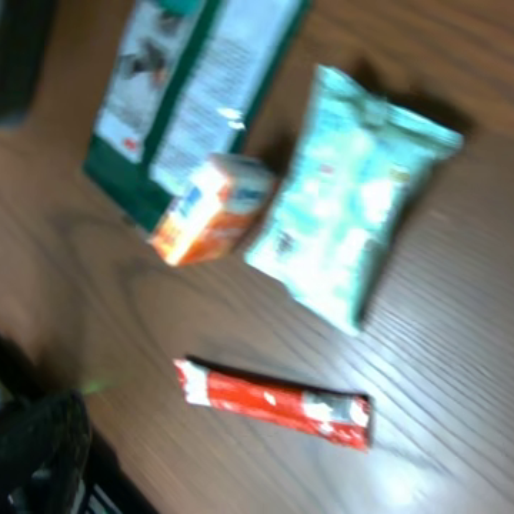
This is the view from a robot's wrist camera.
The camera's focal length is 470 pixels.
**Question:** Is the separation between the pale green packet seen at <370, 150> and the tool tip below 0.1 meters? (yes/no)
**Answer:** no

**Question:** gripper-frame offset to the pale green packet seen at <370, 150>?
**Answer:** right by 0.028 meters, up by 0.021 meters, forward by 0.167 meters

